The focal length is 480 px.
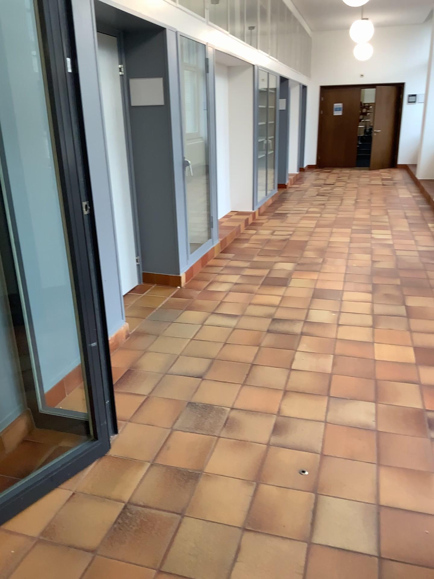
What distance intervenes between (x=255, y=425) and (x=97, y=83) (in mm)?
2211

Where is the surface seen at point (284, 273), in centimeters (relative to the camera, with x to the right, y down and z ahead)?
(67, -9, 470)

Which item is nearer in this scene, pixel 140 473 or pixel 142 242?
pixel 140 473

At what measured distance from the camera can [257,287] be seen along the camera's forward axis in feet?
14.4

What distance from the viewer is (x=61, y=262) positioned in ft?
8.75

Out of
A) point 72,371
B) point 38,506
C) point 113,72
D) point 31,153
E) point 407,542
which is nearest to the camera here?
point 407,542

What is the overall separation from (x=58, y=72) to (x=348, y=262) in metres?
3.77

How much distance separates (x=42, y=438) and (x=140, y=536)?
0.84 meters

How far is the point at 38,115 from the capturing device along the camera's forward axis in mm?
2240

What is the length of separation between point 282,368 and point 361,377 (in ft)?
1.56

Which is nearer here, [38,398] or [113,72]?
[38,398]

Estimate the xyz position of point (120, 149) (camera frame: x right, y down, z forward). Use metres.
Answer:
(-0.83, -1.16, 4.15)

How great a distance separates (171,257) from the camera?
14.6ft

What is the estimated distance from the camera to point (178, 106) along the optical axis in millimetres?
4105

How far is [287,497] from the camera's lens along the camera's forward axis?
1.98m

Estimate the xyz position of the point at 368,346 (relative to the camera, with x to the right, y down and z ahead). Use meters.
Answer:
(1.03, 0.43, 3.25)

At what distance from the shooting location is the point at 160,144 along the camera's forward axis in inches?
163

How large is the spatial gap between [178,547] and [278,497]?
0.46 meters

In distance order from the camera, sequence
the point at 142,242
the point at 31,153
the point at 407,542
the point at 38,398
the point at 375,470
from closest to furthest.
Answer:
the point at 407,542, the point at 375,470, the point at 31,153, the point at 38,398, the point at 142,242

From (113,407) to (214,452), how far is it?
2.09 ft

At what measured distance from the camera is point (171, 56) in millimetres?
3920

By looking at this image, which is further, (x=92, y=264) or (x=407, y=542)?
(x=92, y=264)

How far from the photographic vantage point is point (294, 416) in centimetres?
252
